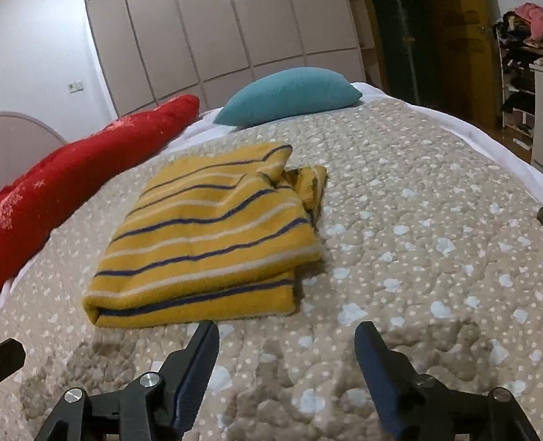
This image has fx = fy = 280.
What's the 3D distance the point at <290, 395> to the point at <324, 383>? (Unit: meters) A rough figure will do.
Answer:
My estimate is 0.02 meters.
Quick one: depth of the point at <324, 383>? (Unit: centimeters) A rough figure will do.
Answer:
13 centimeters, roughly.
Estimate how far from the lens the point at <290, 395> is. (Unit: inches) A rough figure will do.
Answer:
Looks like 5 inches.
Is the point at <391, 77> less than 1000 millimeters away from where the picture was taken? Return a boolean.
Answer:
False
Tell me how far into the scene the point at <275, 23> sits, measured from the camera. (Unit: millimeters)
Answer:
The point at <275, 23> sits about 1735 millimeters away.
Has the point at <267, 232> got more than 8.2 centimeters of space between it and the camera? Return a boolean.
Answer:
True
